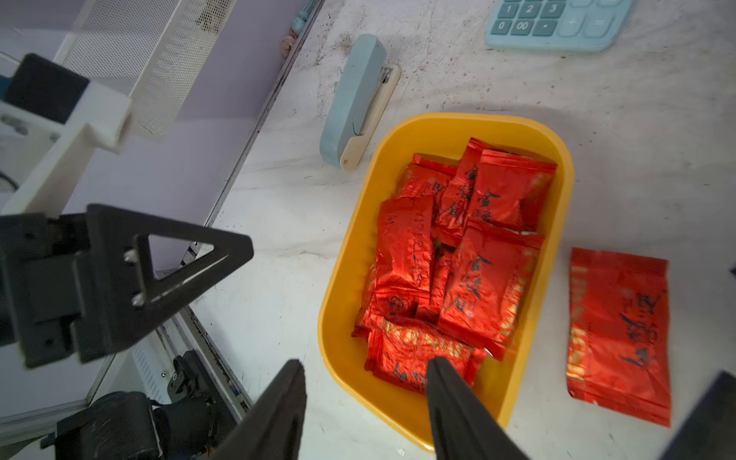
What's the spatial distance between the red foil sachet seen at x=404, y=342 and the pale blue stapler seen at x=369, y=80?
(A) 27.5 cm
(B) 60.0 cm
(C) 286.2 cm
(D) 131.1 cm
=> A
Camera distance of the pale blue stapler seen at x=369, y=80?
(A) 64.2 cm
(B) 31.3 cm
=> B
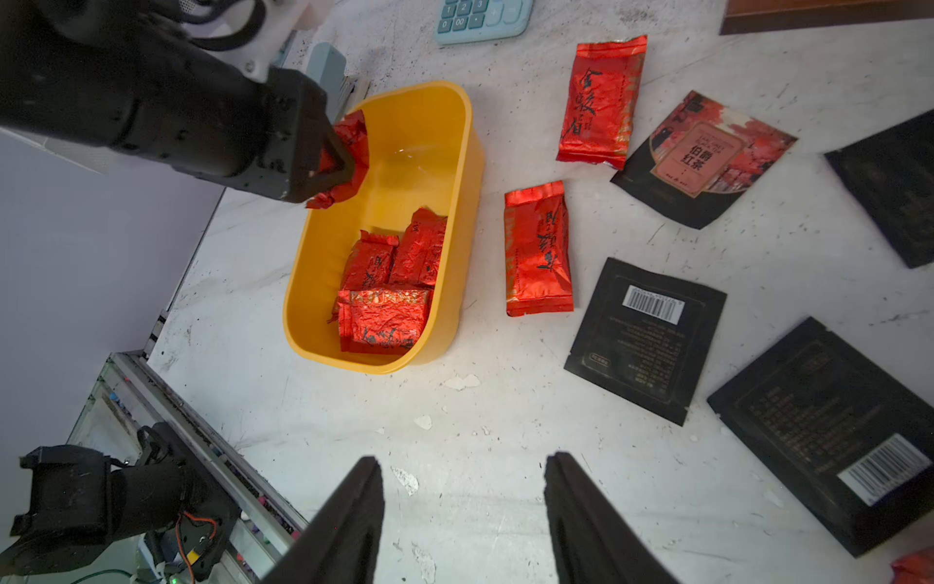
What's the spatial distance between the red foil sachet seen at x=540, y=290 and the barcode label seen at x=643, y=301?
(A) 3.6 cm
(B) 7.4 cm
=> B
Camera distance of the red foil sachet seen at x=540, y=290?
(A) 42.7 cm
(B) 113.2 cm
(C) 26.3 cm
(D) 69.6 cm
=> C
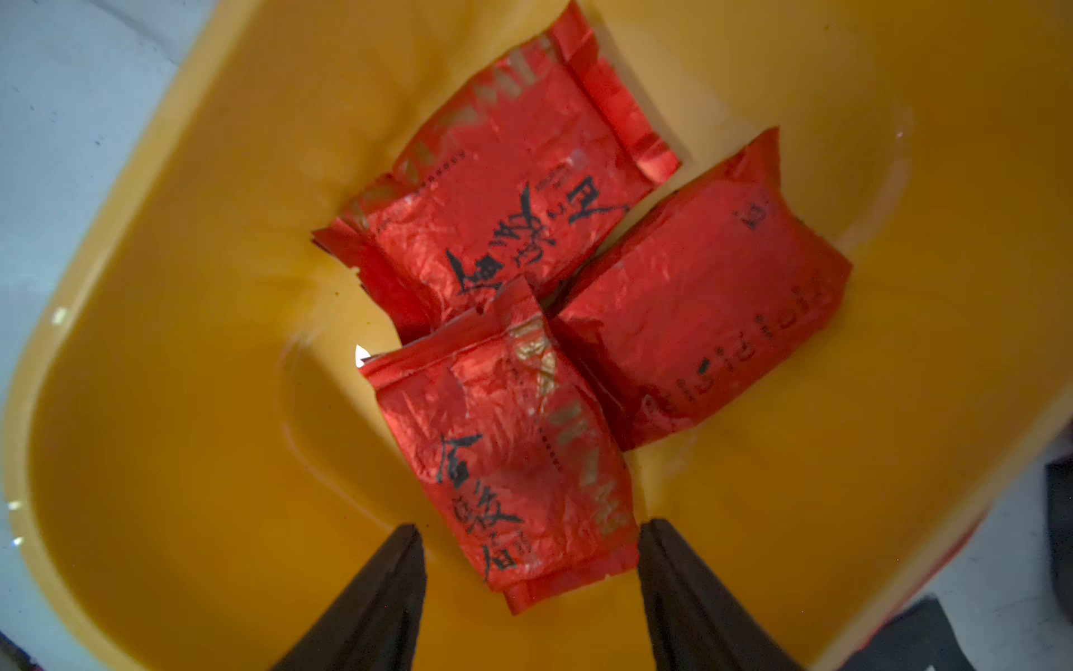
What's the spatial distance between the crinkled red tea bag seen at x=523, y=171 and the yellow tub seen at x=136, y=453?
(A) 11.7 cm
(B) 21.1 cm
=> A
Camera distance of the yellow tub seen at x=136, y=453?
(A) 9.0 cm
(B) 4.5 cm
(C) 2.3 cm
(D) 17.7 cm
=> A
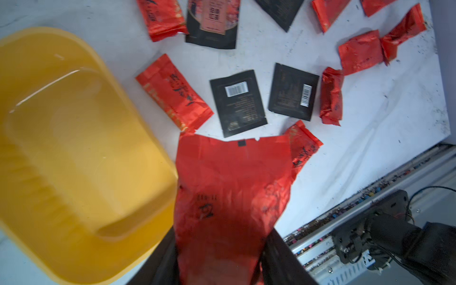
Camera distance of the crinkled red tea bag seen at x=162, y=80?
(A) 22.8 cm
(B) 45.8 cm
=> A
